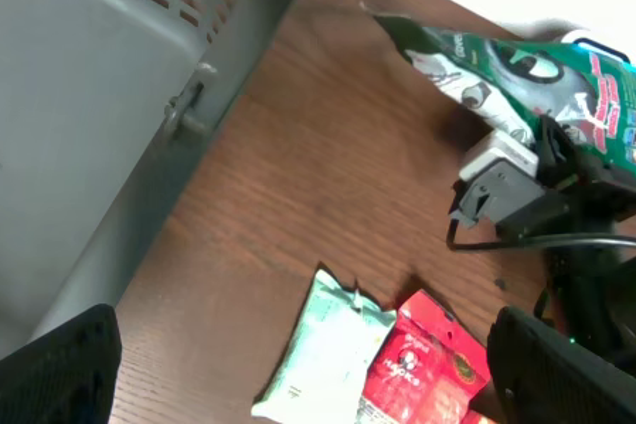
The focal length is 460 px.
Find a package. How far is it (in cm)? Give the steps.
Position in the image: (343, 329)
Edge pixels: (289, 343), (364, 379)
Span in pixels = sqrt((364 - 289)^2 + (379 - 343)^2) = 83 px
True span: about 7.1 cm
Depth = focal length * true span / span in pixels = 460 * 7.1 / 83 = 39.3 cm
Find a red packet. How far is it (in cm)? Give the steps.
Position in the image: (428, 375)
Edge pixels: (379, 352), (472, 398)
Span in pixels = sqrt((472 - 379)^2 + (398 - 352)^2) = 104 px
True span: about 9.3 cm
Depth = focal length * true span / span in pixels = 460 * 9.3 / 104 = 41.1 cm
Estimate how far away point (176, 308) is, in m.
0.394
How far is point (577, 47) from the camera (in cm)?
43.6
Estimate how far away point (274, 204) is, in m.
0.430
